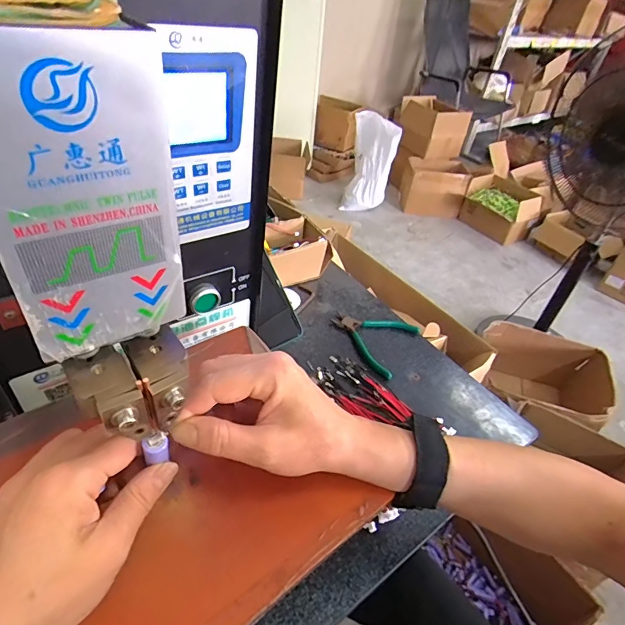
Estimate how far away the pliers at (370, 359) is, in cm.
57.2
